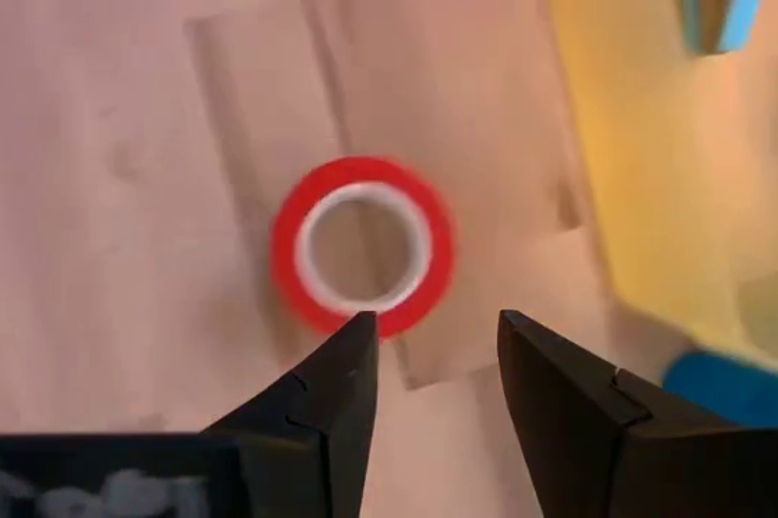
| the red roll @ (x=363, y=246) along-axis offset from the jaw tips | 74 millimeters |
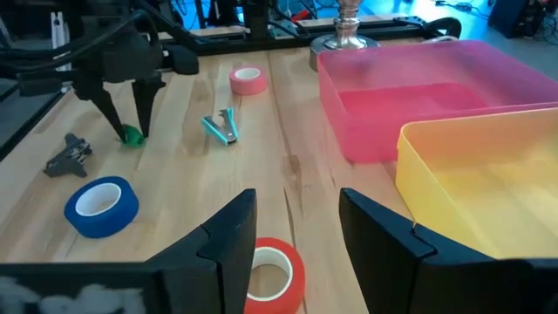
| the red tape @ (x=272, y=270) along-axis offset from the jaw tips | 96 millimeters |
